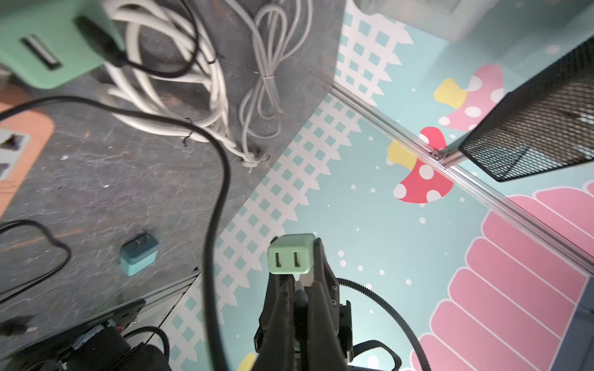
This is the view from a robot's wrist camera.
- distance from camera to the green adapter seen at [291, 248]? No need to be exact.
- The estimated depth of the green adapter seen at [291, 248] from the camera is 214mm.
- Does the green adapter seen at [291, 248] measure less than 90mm from side to side? (yes/no)
- yes
